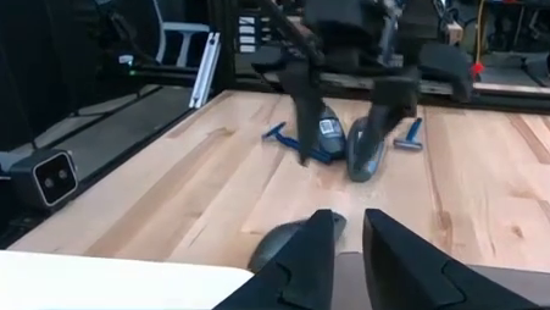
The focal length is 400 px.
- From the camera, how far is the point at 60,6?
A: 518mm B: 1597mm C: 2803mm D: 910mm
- C
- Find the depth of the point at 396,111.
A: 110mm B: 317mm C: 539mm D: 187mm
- B
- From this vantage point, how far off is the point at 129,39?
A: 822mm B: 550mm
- A
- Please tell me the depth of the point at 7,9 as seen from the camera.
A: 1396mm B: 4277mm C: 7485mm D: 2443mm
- D
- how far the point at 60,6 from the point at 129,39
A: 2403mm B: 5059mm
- A
